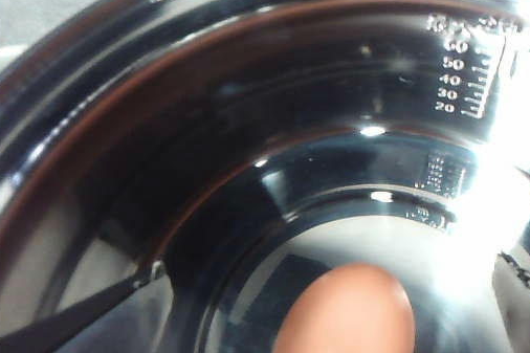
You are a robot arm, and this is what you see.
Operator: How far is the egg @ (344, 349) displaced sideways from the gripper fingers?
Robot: Just about 0.2 centimetres to the right.
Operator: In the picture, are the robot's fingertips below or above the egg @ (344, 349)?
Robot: The robot's fingertips appear above the egg @ (344, 349) in the picture.
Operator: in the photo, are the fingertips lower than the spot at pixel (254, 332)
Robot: No.
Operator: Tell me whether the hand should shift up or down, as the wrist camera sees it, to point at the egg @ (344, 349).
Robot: Go down to aim at the egg @ (344, 349).
